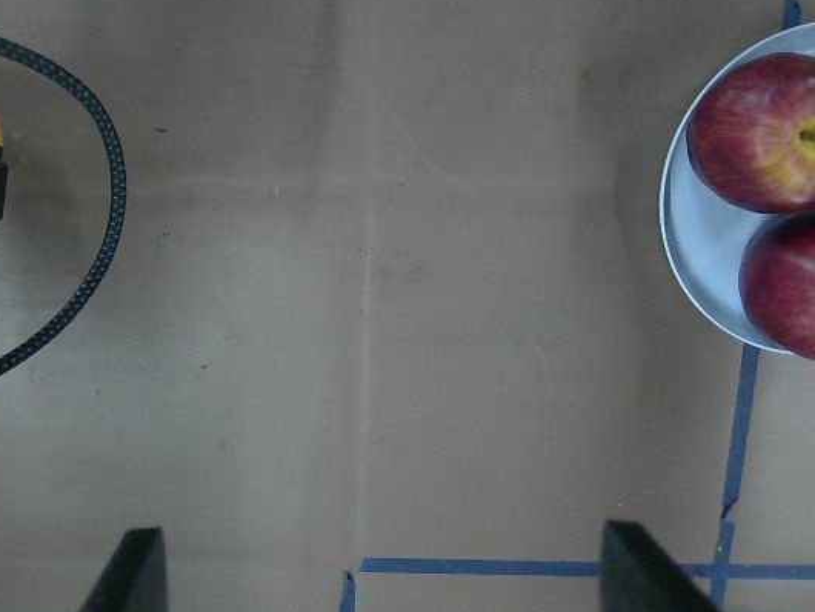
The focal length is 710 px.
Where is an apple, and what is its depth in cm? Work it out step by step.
Pixel: (751, 126)
Endpoints: (751, 60), (751, 209)
Size in the image = 209 - 60 = 149 px
Physical size ≈ 7.3 cm
Depth = focal length × physical size / size in the image = 710 × 7.3 / 149 = 34.8 cm
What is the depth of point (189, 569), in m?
0.45
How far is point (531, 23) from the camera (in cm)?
39.4
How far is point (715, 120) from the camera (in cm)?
35.3
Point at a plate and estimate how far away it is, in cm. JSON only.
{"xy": [708, 231], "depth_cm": 40.8}
